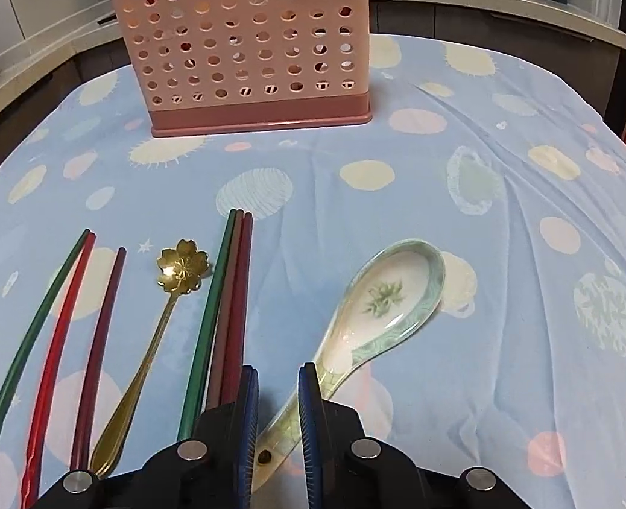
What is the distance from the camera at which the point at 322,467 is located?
69 mm

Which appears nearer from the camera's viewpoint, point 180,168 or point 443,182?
point 443,182

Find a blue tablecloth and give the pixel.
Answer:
(518,195)

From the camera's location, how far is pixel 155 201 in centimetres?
22.4

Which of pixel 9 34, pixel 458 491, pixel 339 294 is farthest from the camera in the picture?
pixel 9 34

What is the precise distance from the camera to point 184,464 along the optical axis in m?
0.07

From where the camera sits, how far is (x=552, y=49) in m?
0.63

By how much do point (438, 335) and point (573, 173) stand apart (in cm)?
19.2

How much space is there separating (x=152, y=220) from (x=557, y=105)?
40.0cm

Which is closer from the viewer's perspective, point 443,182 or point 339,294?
point 339,294

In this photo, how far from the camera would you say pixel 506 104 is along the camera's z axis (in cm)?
30.4

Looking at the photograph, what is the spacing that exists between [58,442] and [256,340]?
0.10 meters

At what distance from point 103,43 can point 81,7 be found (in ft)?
1.29

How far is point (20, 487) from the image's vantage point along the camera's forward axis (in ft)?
0.34

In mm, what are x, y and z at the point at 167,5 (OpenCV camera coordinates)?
(-95, -177, 204)

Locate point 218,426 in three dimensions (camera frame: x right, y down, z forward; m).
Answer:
(-0.023, 0.042, 0.084)

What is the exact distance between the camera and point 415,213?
0.660 ft

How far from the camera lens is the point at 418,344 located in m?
0.15
